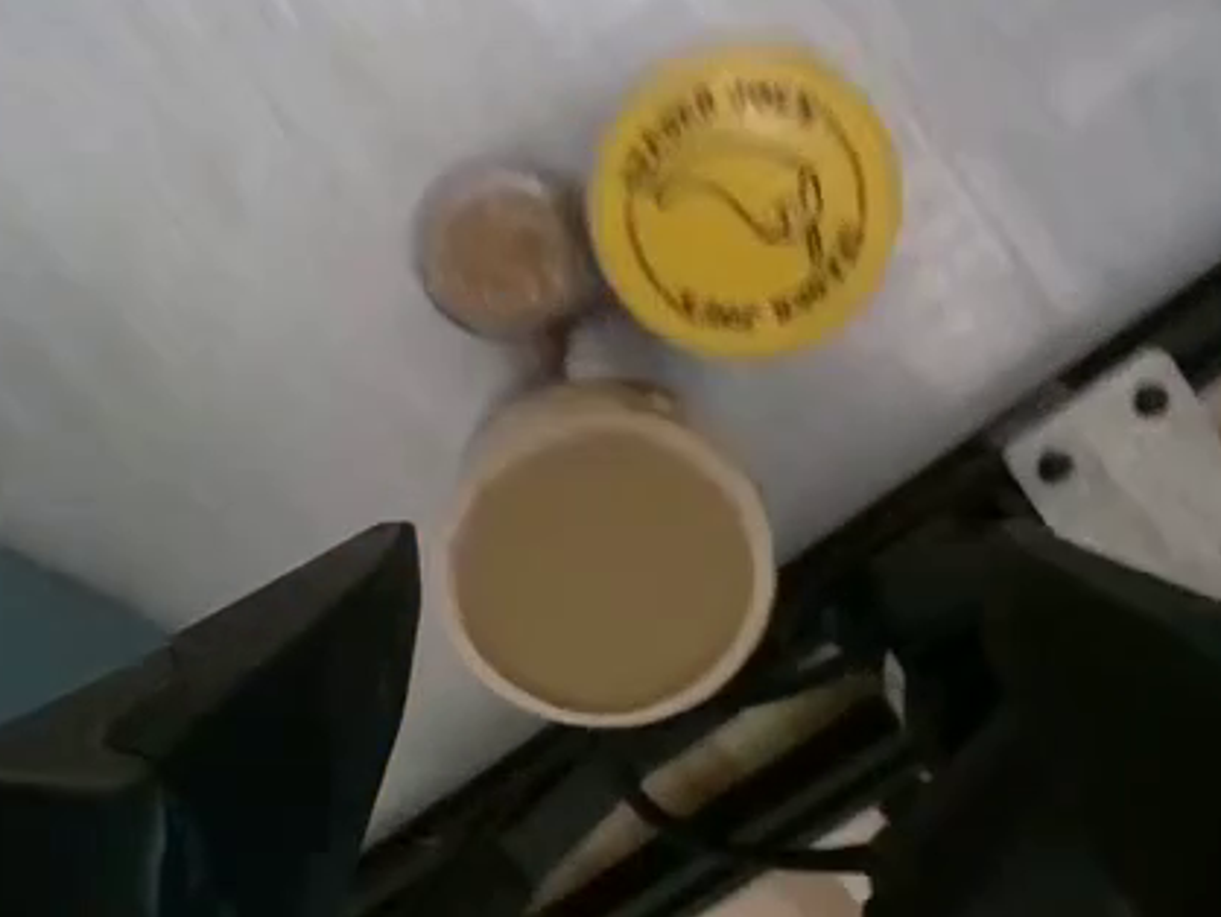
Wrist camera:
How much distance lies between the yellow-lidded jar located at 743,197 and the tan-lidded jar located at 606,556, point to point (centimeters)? ~6.5 centimeters
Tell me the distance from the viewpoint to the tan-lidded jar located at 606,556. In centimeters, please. ~16.5 centimeters
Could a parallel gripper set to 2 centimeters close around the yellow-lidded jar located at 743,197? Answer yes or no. no
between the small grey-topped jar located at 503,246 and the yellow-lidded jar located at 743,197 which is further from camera the small grey-topped jar
